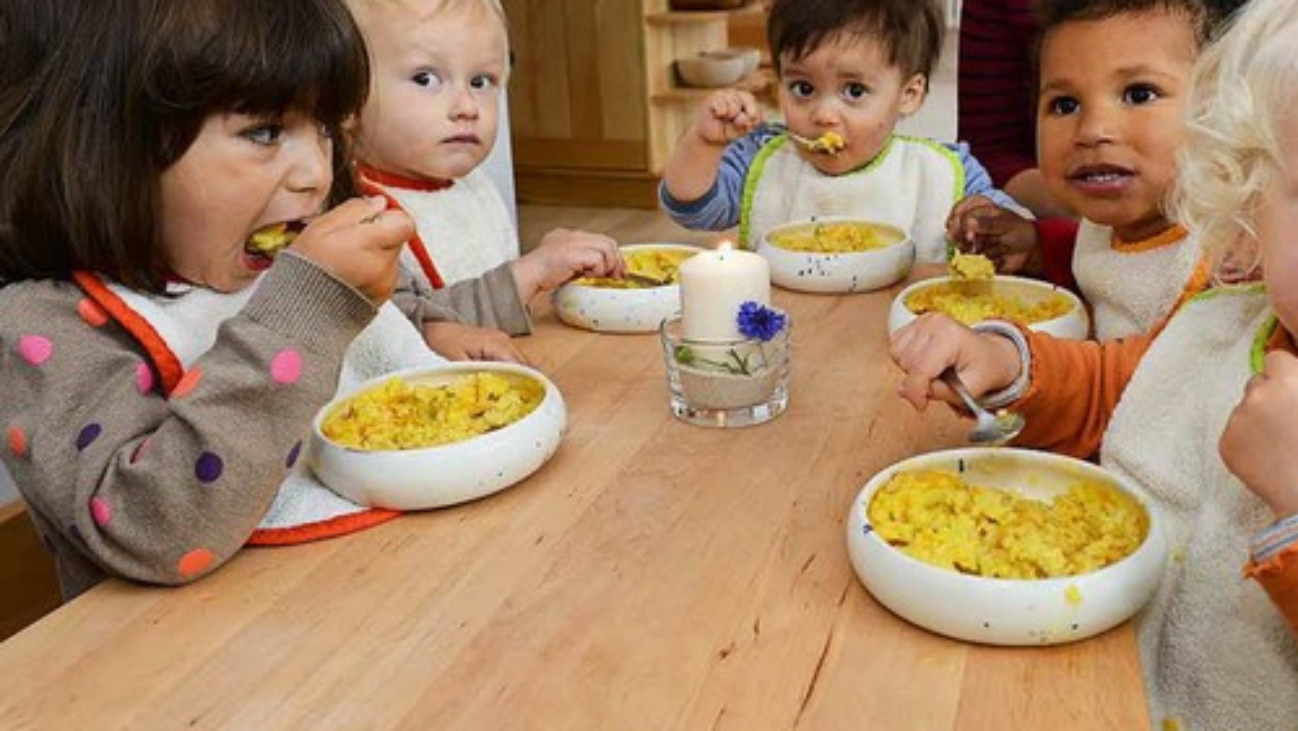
**Can u tell how long the white bowl at (x=1005, y=594) is
Round it. Use a full sentence.**
Physically, the white bowl at (x=1005, y=594) is about 16 cm in length.

**Find the depth of the green-trimmed bib at (x=1223, y=620). Round it. Use a full sentence.**
The green-trimmed bib at (x=1223, y=620) lies at roughly 102 cm from the camera.

**which is bigger between the glass candle holder at (x=727, y=375) and the plate of rice at (x=1005, y=547)
Use a full sentence.**
By real-world size, the winner out of the glass candle holder at (x=727, y=375) and the plate of rice at (x=1005, y=547) is the plate of rice.

